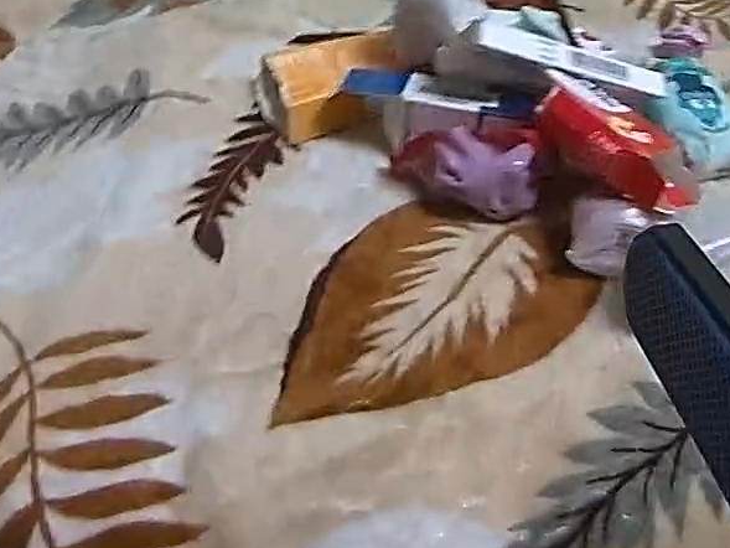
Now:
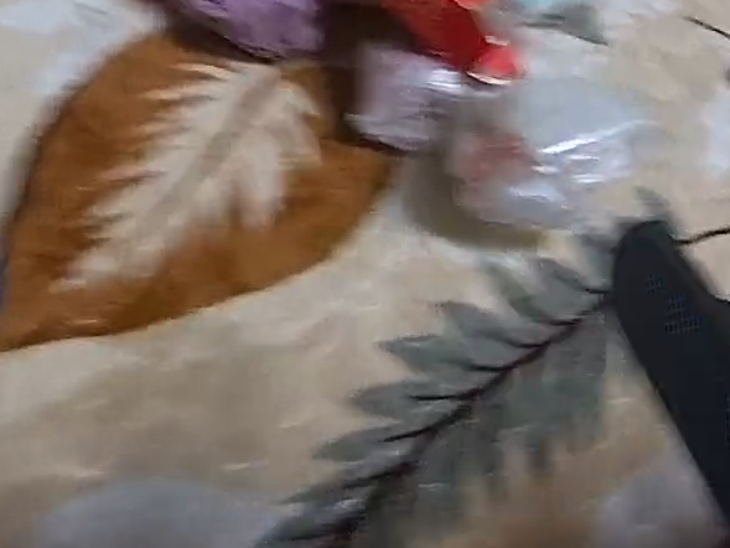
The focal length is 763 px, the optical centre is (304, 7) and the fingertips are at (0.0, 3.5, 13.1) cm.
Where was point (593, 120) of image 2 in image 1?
out of view
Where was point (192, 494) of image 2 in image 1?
[436, 522]
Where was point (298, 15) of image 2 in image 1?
[519, 182]
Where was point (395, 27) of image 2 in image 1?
[594, 183]
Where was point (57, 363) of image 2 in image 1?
[335, 430]
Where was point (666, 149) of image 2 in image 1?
out of view
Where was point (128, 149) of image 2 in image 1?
[392, 286]
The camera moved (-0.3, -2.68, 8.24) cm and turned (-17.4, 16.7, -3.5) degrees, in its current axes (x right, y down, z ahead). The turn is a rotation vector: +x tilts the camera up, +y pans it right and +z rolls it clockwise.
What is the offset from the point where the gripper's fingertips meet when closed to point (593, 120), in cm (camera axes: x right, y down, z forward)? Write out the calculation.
In image 1: out of view, so can't triangulate
Depth by eye ≈ 21.1 cm
Right of the camera ≈ 8.5 cm
Down from the camera ≈ 3.3 cm
From the fingertips = (right, down, depth) - fingertips = (8.5, 3.3, 21.1) - (0.0, 3.5, 13.1) = (8.5, -0.2, 8.0) cm
Between the fingers? no
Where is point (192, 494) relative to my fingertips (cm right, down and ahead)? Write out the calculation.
In image 1: (436, 522)
Lens distortion: too large to triangulate
Depth by eye ≈ 16.8 cm
Right of the camera ≈ -2.9 cm
Down from the camera ≈ 12.7 cm
From the fingertips = (right, down, depth) - fingertips = (-2.9, 12.7, 16.8) - (0.0, 3.5, 13.1) = (-2.9, 9.2, 3.7) cm
Between the fingers? no
